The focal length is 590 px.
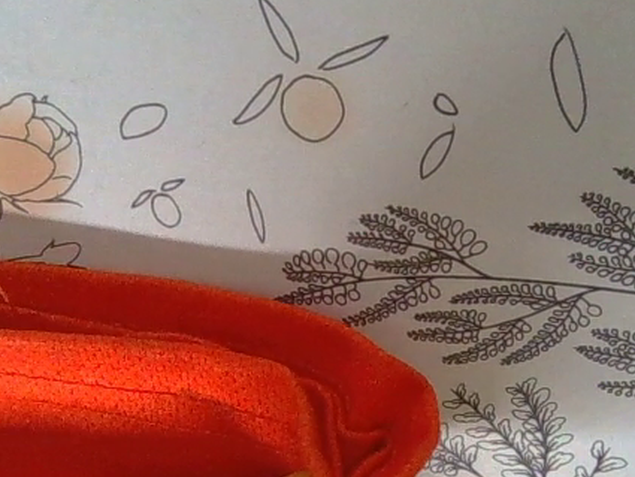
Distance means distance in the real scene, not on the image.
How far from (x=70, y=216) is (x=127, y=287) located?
1.5 centimetres

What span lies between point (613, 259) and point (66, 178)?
0.085m

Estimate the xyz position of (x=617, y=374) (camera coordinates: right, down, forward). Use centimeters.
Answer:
(4.8, 2.2, 9.1)

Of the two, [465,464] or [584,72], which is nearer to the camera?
[584,72]

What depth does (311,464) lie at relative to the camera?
3.14 inches

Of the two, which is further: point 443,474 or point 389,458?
point 443,474

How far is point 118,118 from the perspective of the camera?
0.293 feet

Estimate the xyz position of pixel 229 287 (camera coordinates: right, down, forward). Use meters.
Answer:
(-0.014, 0.008, 0.096)

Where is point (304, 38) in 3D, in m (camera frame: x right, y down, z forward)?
(-0.002, -0.027, 0.081)

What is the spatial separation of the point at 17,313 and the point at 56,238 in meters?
0.014

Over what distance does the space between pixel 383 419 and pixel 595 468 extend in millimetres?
42

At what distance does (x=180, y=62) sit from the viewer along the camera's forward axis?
0.085 metres

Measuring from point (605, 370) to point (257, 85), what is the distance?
7.0cm

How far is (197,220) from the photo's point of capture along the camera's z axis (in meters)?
0.093

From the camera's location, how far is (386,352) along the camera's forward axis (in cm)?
9.5

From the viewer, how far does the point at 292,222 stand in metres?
0.091

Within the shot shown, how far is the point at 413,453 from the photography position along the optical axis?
0.258ft

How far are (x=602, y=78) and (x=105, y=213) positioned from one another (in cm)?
7.6

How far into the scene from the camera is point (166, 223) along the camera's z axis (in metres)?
0.094

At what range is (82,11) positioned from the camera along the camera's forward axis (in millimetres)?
85
